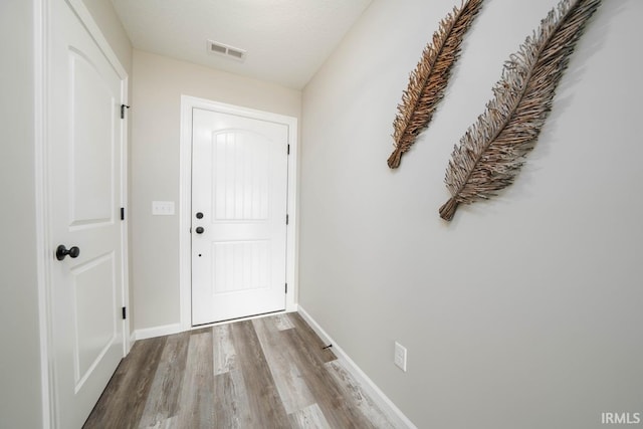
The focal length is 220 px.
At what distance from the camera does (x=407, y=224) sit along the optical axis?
115 cm

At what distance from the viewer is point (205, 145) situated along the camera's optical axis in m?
2.03

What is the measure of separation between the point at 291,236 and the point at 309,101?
1.40 metres

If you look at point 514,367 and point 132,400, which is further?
point 132,400

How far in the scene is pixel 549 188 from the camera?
2.22 feet

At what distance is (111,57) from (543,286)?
96.8 inches

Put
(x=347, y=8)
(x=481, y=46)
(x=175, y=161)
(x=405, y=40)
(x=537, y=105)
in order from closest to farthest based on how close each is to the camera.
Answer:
(x=537, y=105)
(x=481, y=46)
(x=405, y=40)
(x=347, y=8)
(x=175, y=161)

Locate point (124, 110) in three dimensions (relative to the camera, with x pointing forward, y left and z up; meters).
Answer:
(1.61, 1.43, 0.76)

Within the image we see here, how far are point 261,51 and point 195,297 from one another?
7.29 feet

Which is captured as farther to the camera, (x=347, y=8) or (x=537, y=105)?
(x=347, y=8)

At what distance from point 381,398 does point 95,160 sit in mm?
2120

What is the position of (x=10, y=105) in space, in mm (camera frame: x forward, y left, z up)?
(729, 1021, 356)

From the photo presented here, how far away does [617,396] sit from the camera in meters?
0.56

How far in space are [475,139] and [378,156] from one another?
1.87 feet

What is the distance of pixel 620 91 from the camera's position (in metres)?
0.56

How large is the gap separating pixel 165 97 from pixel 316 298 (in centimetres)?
220

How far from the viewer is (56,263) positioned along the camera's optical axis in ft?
3.09

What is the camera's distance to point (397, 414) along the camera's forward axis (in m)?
1.16

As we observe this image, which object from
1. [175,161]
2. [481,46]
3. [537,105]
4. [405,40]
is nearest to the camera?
[537,105]

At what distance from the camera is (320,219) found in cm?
201

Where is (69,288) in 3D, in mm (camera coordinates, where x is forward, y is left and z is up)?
(1038, 1176, -347)

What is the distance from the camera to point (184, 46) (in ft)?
5.84

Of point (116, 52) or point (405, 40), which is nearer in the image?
point (405, 40)
